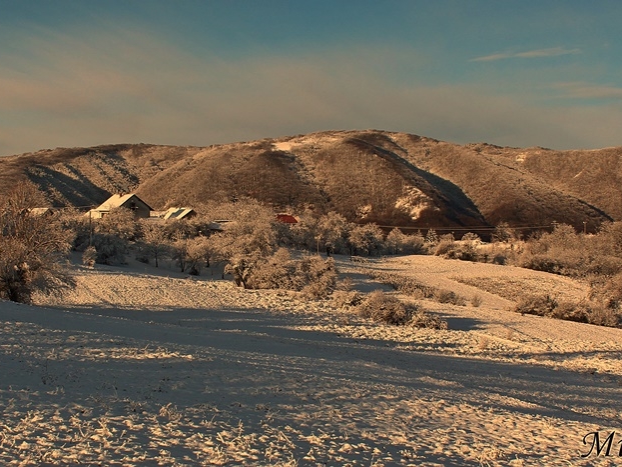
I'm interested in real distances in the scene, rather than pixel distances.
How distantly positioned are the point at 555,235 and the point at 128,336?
7020cm

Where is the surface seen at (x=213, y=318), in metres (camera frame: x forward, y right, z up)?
(28.56, -4.72, -4.07)

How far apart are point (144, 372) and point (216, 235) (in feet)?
131

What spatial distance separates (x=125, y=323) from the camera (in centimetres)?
2126

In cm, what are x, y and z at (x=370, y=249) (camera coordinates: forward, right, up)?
(7699, 752, -205)

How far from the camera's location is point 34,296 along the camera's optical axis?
30.5 m

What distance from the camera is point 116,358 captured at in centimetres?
1401

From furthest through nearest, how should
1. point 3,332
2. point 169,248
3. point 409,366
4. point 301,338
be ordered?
point 169,248 > point 301,338 > point 409,366 > point 3,332

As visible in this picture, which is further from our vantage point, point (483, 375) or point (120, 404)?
point (483, 375)

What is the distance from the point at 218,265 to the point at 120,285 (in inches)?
645

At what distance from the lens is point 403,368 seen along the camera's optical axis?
18.4 m

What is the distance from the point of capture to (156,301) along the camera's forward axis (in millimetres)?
32661

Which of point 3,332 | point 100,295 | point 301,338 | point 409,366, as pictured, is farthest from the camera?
point 100,295

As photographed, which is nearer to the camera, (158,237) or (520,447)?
(520,447)

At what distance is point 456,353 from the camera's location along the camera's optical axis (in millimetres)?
23731

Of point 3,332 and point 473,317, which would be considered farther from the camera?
point 473,317

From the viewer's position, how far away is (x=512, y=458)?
9654 millimetres

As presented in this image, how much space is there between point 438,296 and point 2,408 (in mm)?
33735

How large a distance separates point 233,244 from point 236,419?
122 ft

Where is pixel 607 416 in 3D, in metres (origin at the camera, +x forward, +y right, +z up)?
(14.77, 7.07, -4.38)

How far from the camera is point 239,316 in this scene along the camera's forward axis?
29.5m

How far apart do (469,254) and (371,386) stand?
57.9 meters

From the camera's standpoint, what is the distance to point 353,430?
10.3 m
